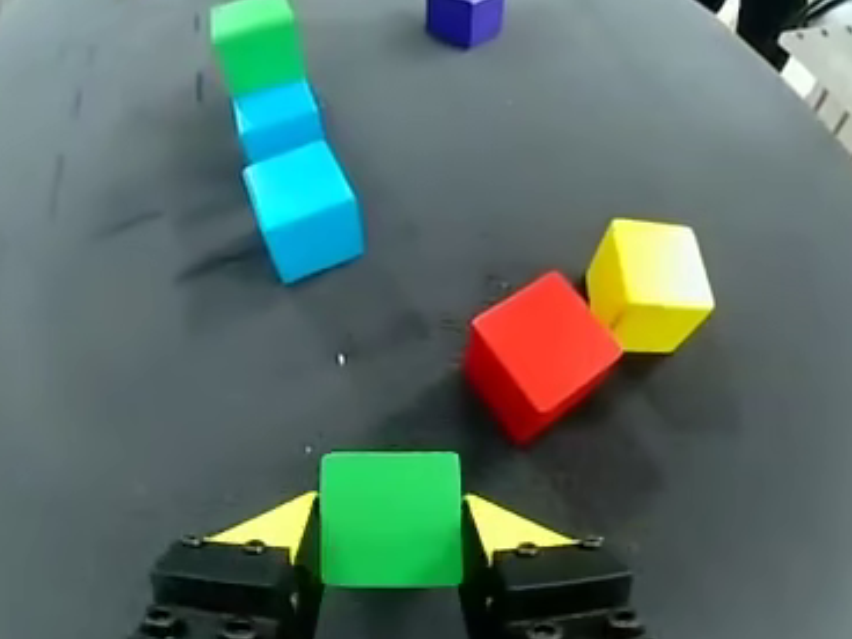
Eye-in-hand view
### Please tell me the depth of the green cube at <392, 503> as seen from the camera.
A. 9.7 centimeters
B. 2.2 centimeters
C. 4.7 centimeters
A

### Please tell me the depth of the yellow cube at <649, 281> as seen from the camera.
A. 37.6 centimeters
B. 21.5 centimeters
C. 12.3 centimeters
C

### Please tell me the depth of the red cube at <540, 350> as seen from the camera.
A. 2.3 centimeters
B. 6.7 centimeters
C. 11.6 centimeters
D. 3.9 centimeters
C

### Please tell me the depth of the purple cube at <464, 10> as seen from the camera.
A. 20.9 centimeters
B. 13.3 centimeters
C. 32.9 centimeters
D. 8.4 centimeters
A

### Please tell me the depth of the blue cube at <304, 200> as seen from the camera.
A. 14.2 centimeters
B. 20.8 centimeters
A

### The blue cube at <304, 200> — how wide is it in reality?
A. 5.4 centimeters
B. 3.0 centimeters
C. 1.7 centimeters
B

